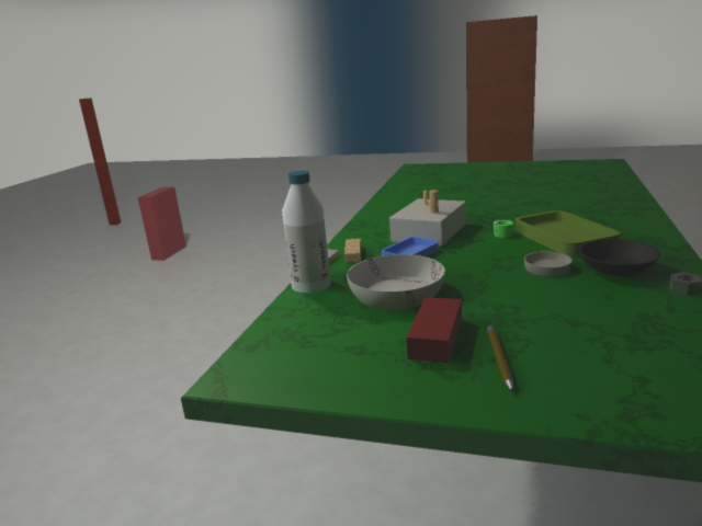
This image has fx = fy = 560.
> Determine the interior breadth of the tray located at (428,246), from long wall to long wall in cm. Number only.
5.3
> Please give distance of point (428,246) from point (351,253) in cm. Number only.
13.6
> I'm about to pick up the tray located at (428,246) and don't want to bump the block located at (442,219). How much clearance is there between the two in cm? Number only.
0.6
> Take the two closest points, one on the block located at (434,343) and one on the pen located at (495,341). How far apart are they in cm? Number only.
3.3
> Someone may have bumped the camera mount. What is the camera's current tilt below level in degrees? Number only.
21
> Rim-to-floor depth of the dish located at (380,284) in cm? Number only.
2.9
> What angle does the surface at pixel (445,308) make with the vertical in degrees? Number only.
90
